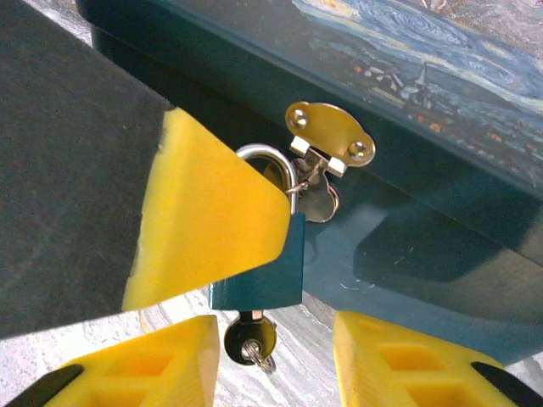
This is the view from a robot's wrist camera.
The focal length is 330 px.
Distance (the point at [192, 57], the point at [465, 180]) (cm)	7.2
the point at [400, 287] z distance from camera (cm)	10.8
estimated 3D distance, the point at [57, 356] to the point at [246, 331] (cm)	16.7
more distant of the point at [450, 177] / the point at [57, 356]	point at [57, 356]
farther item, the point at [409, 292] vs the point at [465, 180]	point at [409, 292]
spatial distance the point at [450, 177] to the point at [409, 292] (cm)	4.9
